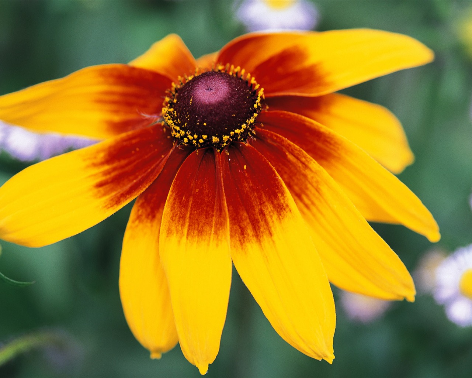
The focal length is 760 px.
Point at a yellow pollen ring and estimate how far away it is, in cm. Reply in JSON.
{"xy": [210, 138], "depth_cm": 14.3}
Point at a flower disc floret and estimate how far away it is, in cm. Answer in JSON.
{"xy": [213, 108], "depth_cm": 14.1}
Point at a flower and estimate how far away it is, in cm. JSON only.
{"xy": [363, 306], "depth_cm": 21.3}
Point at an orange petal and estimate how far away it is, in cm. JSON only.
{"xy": [197, 256], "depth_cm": 13.5}
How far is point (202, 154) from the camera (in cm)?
14.4
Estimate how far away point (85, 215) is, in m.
0.138
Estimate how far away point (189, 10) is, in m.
0.235
